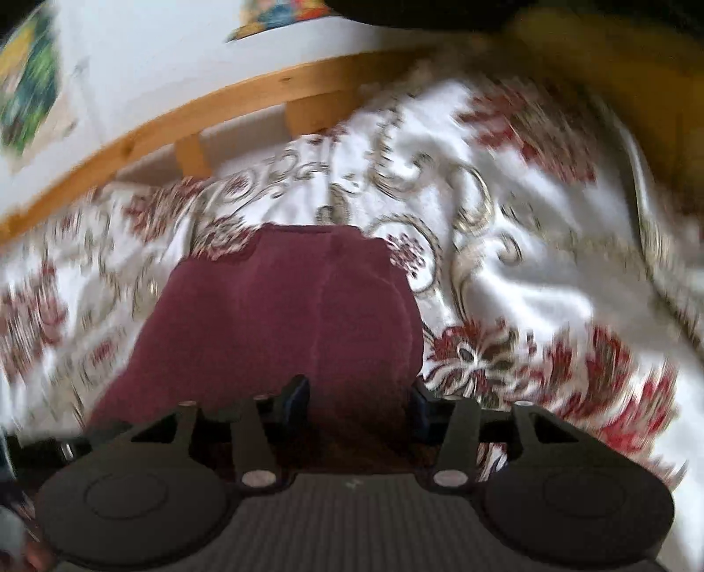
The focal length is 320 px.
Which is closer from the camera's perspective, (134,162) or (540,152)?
(540,152)

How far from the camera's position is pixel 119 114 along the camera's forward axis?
40.6cm

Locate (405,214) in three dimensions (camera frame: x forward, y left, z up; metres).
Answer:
(0.268, -0.042, 0.078)

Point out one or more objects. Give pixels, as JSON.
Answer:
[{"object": "cloth", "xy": [281, 308]}]

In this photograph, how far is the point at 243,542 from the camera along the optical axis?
40mm

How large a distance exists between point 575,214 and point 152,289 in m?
0.408

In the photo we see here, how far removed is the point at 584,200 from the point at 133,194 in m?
0.609

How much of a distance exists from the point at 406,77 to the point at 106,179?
515 millimetres

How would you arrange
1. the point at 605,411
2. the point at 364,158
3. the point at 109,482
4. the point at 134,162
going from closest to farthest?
the point at 109,482, the point at 605,411, the point at 364,158, the point at 134,162

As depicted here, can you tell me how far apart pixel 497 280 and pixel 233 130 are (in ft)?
1.488

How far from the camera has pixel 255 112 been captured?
1.381ft

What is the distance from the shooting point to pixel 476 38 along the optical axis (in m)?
0.301

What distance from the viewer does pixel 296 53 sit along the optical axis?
0.412 metres

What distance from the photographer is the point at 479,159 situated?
237 millimetres

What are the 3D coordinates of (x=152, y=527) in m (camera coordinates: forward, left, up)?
(0.038, 0.035, -0.038)

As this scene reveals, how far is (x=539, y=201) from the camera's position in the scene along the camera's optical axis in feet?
0.708

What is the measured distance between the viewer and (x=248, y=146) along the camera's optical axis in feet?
1.499

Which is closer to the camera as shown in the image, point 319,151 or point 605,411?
point 605,411
